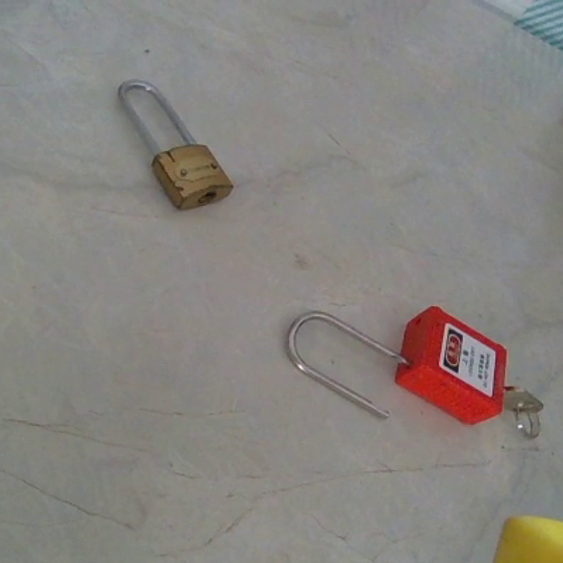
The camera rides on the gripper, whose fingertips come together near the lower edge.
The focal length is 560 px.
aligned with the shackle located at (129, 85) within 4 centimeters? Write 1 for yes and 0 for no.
0

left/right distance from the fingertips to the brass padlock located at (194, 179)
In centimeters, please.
left: 1.2

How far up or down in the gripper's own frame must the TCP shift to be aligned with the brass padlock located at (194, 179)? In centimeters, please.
up: 2.8

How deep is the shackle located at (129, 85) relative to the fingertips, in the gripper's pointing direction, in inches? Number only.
9.1

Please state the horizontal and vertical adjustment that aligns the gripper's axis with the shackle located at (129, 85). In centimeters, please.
left: 4.5; up: 6.6

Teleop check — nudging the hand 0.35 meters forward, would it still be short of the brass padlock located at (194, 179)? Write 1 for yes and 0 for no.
0

